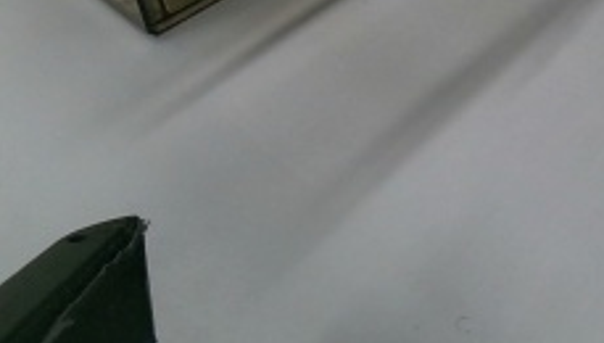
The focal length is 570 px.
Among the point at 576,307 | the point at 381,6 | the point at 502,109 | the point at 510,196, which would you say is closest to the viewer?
the point at 576,307

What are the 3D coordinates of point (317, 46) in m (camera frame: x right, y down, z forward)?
(0.006, -0.047, 0.219)

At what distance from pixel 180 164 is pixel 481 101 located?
105 millimetres

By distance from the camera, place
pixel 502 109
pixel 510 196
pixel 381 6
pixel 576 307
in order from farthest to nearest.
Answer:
pixel 381 6
pixel 502 109
pixel 510 196
pixel 576 307

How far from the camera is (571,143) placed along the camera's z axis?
186mm

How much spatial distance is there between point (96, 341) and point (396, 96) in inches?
5.77

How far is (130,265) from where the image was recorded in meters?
0.089

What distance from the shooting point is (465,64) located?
21.0cm

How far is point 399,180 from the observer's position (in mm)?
181

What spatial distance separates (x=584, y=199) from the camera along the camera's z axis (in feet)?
0.568

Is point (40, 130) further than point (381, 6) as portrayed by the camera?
No

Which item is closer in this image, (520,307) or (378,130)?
(520,307)

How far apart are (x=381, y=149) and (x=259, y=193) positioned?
0.043 meters

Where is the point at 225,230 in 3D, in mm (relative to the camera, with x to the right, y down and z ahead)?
(-23, 18, 174)

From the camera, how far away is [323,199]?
0.586 ft

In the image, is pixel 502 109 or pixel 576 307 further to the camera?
pixel 502 109

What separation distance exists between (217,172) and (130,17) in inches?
3.16

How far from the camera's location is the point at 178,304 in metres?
0.161

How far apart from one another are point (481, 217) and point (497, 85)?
57mm

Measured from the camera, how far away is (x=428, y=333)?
0.496ft

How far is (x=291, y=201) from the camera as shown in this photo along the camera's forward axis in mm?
179

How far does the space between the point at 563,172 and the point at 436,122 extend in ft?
0.146

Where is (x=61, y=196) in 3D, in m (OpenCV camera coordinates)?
(-0.075, 0.008, 0.185)
